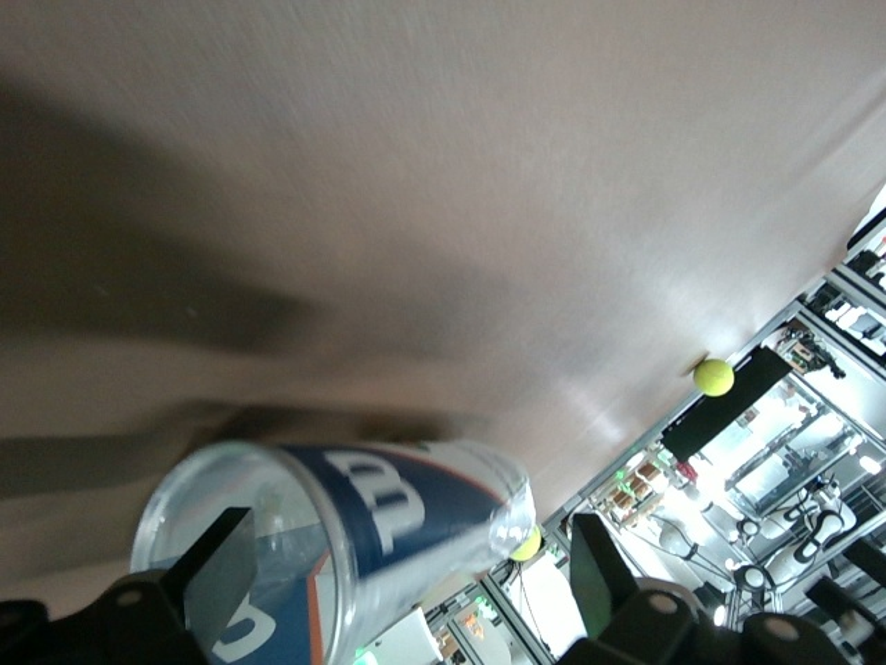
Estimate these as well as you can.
- Depth estimate for the can at x=345, y=534, please.
- 14.5 centimetres.
- From the jaws, how far left or right is the can at x=345, y=534?
- From here, 1.7 centimetres left.
- To aim the TCP right at the can at x=345, y=534, is that up or down in the image?
- Up, as the camera sees it.
